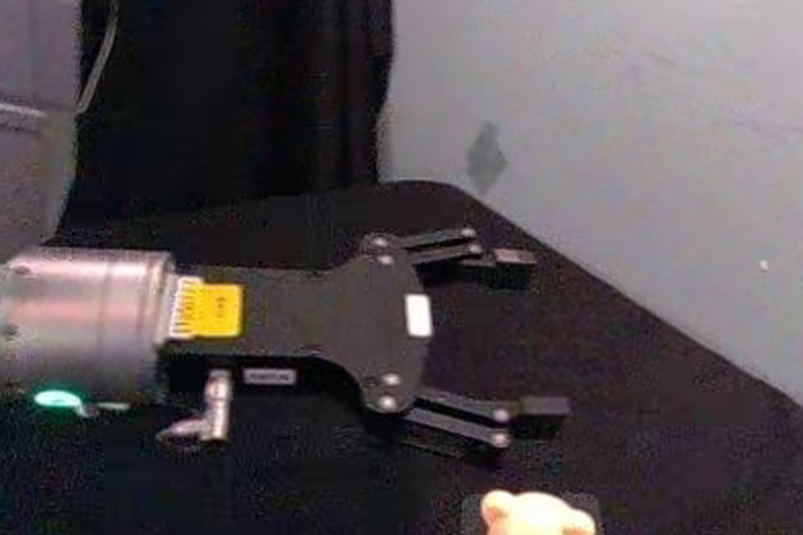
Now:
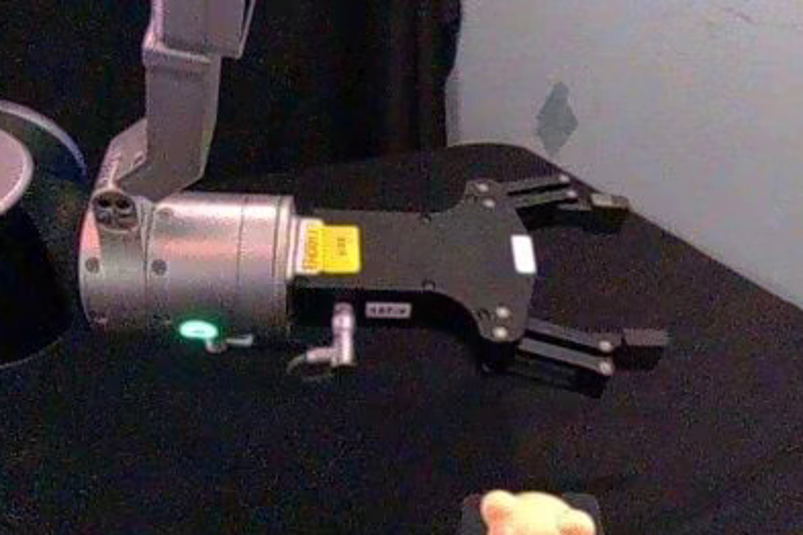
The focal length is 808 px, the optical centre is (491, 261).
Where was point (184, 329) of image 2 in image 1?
[41, 398]
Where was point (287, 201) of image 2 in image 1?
[162, 258]
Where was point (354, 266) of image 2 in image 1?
[233, 329]
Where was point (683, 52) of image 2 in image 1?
[609, 94]
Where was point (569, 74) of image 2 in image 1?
[498, 114]
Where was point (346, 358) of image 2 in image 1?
[218, 431]
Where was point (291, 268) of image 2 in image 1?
[161, 332]
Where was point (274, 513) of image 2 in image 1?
out of view
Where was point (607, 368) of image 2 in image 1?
[502, 440]
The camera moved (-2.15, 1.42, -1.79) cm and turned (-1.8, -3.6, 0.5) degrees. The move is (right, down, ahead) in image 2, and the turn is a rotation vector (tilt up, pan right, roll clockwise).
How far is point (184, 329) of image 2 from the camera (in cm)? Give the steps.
In image 1: (41, 398)
Lens distortion: small
Without the rotation = (41, 398) rotated by (1.8, 3.6, -0.5) degrees = (108, 372)
Disparity in x = 108 - 184 = -76 px
Pixels from centre = 108 - 491 = -383 px
Depth = (focal length · move right - pixels from centre · move ahead) / disparity = (808 · (-2.15) - (-383) · (-1.79)) / (-76) = (-1737.2 - 685.57) / (-76) = -2422.77 / (-76) = 31.9 cm
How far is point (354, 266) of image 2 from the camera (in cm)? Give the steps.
In image 1: (233, 329)
Lens distortion: small
Without the rotation = (233, 329) rotated by (1.8, 3.6, -0.5) degrees = (289, 304)
Disparity in x = 289 - 354 = -65 px
Pixels from centre = 289 - 491 = -202 px
Depth = (focal length · move right - pixels from centre · move ahead) / disparity = (808 · (-2.15) - (-202) · (-1.79)) / (-65) = (-1737.2 - 361.58) / (-65) = -2098.78 / (-65) = 32.3 cm
